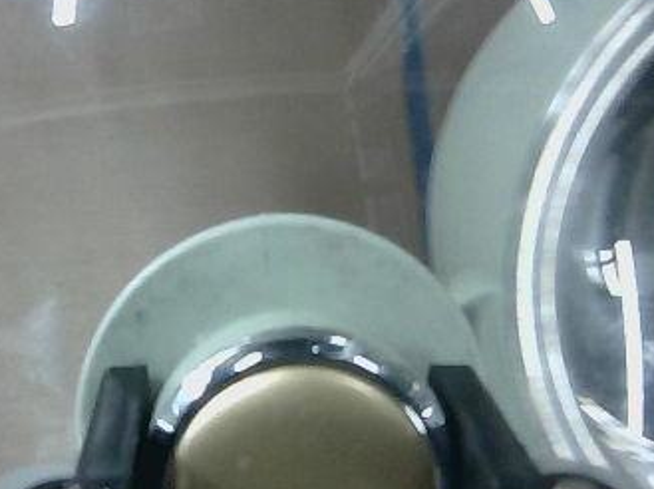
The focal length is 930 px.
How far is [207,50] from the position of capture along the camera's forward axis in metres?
0.39

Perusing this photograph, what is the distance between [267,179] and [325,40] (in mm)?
64

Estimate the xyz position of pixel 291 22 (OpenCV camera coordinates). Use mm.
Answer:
(-15, -92, 385)

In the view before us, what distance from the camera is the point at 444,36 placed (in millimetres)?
388

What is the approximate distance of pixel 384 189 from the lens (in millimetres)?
403

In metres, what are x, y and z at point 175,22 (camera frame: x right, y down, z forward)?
(-0.063, -0.093, 0.382)

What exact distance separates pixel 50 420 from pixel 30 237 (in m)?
0.09

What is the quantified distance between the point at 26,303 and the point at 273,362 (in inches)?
12.17

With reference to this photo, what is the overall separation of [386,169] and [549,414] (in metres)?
0.16

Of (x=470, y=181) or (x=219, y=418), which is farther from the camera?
(x=470, y=181)

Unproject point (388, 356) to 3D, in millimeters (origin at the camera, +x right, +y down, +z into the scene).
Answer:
(8, 15, 132)

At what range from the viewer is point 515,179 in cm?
26.2

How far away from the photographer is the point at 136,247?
404 millimetres

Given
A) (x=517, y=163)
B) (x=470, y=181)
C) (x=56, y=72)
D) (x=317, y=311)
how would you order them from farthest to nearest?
1. (x=56, y=72)
2. (x=470, y=181)
3. (x=517, y=163)
4. (x=317, y=311)

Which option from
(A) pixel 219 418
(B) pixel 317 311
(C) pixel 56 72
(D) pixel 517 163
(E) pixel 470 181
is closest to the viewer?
(A) pixel 219 418

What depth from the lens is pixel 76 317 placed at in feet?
1.35

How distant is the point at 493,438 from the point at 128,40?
298 mm

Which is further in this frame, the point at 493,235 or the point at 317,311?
the point at 493,235

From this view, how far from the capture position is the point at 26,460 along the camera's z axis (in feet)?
1.40

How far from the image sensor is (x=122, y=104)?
1.276 ft

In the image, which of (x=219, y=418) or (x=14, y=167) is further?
(x=14, y=167)

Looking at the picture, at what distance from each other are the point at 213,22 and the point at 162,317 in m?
0.26

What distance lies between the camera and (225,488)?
12.6 cm
